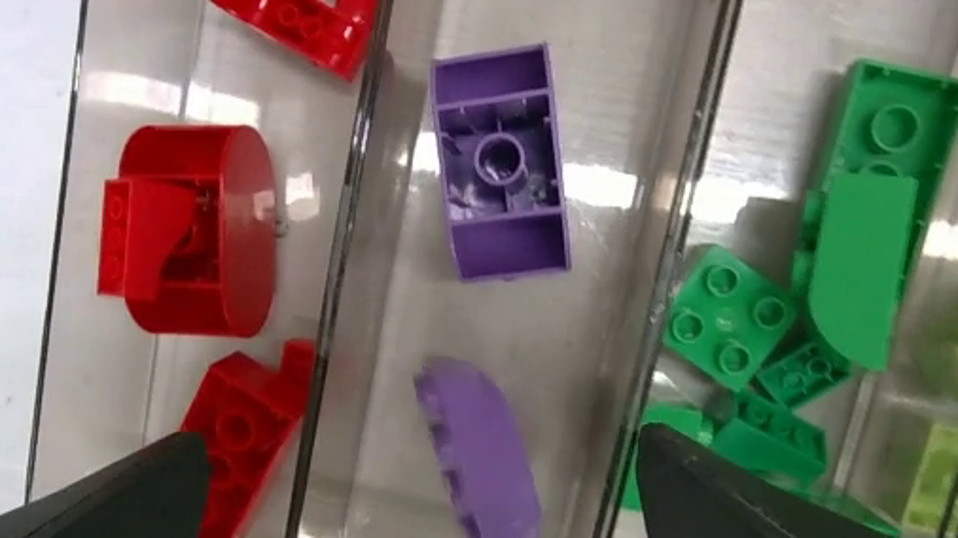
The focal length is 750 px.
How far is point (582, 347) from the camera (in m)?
0.241
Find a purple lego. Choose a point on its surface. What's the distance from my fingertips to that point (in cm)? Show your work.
Where the fingertips would meet: at (420, 443), depth ≈ 14.9 cm
Purple lego: at (495, 105), depth ≈ 19.1 cm
Ahead = object depth − fingertip depth = 19.1 − 14.9 = 4.2 cm
Right of the fingertips ≈ 1.8 cm
Down from the fingertips ≈ -8.1 cm
Straight-line distance = √(ahead² + right² + down²) = √(4.2² + 1.8² + (-8.1)²) = 9.3 cm
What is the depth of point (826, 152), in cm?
21.6
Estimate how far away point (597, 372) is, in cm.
24.1
